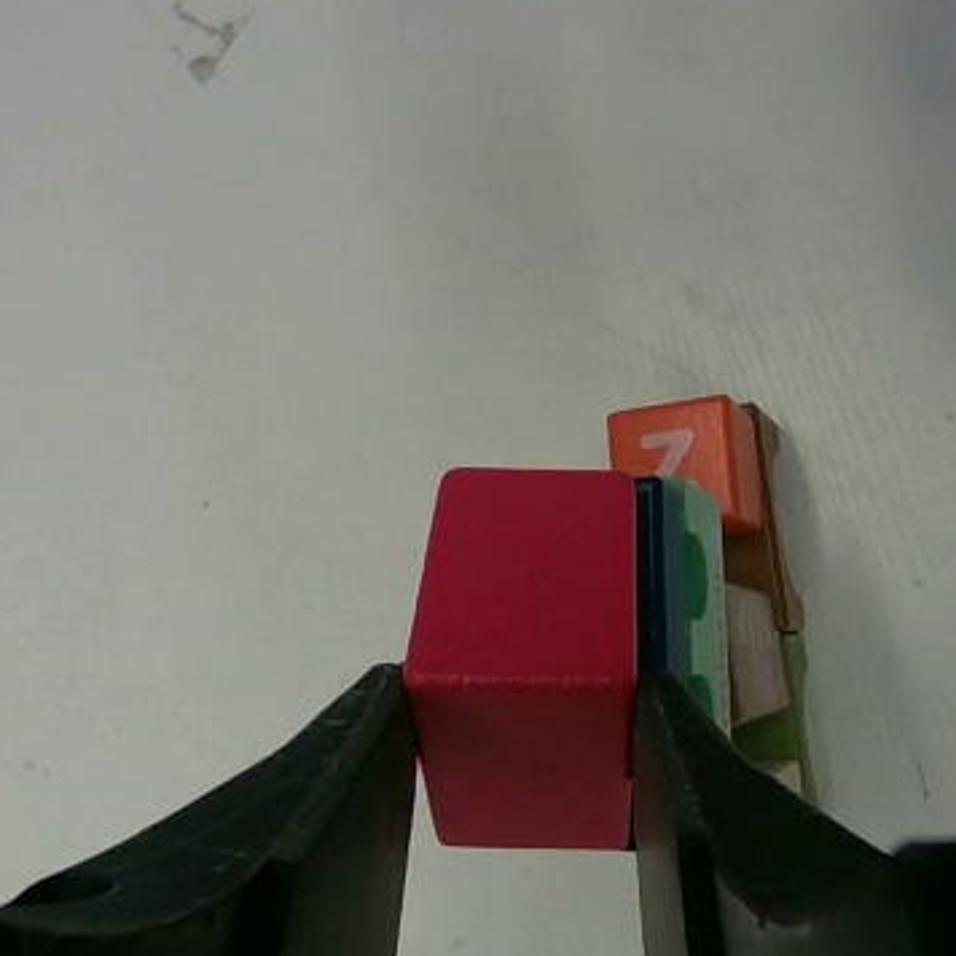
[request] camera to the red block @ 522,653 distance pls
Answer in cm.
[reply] 14.4 cm
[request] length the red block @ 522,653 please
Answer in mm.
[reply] 59 mm
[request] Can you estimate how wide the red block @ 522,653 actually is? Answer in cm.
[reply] 3.1 cm
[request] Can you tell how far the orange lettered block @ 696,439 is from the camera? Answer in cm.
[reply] 24.5 cm
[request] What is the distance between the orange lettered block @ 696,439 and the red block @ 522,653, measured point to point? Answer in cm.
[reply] 11.5 cm
